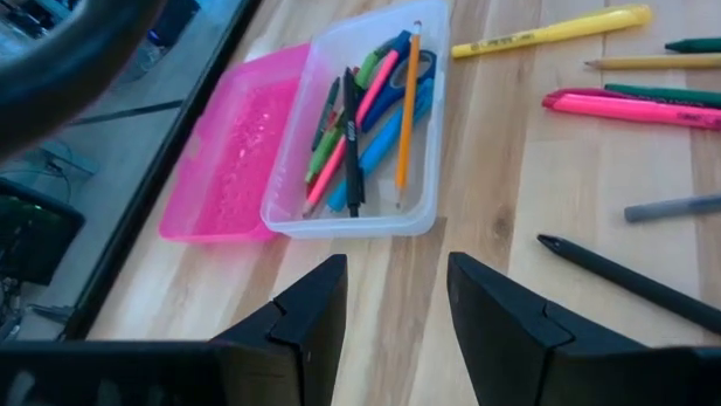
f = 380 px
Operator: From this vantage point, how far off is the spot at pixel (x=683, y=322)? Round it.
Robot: The spot at pixel (x=683, y=322) sits about 17 cm away.
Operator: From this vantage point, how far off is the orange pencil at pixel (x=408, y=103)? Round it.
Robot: The orange pencil at pixel (x=408, y=103) sits about 30 cm away.
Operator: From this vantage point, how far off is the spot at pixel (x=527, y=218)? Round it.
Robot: The spot at pixel (x=527, y=218) sits about 23 cm away.
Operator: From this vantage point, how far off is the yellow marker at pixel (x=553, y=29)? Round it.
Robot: The yellow marker at pixel (x=553, y=29) sits about 28 cm away.
